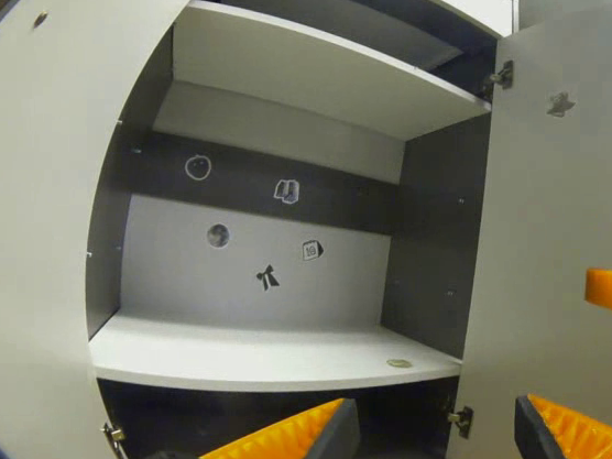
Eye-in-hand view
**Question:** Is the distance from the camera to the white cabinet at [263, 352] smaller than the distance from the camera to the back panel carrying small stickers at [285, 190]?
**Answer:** Yes.

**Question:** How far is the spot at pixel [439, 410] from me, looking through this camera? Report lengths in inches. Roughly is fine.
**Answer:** Approx. 18 inches.

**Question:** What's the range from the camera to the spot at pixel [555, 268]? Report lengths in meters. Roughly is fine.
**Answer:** Approx. 0.32 meters.

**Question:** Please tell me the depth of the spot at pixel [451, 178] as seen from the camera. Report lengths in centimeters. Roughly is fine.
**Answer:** Approx. 54 centimeters.

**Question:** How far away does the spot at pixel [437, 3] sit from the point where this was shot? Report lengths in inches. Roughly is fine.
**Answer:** Approx. 17 inches.

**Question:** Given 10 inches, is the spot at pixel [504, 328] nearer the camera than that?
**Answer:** No.

